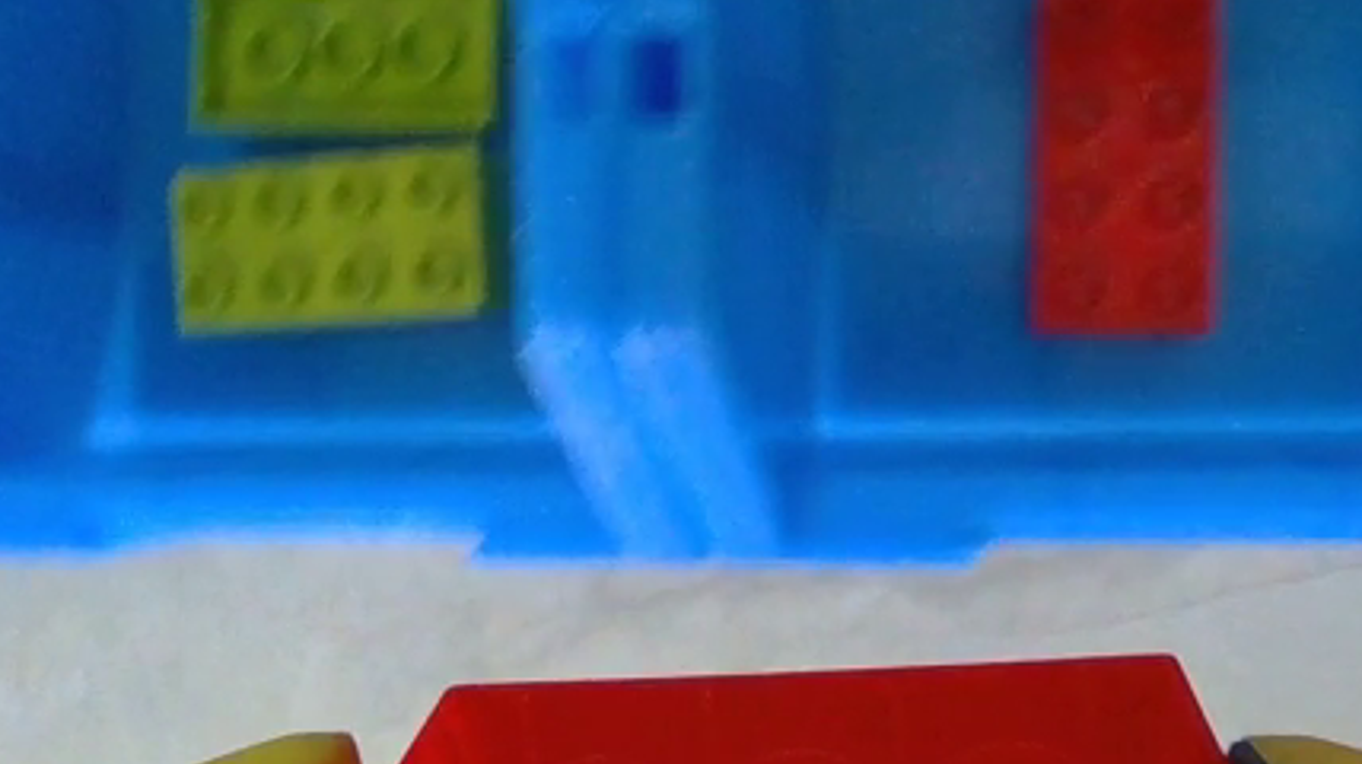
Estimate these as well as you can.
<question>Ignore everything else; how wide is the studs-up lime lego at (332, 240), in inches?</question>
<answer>1.3</answer>
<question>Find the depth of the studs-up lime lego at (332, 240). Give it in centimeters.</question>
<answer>24.3</answer>
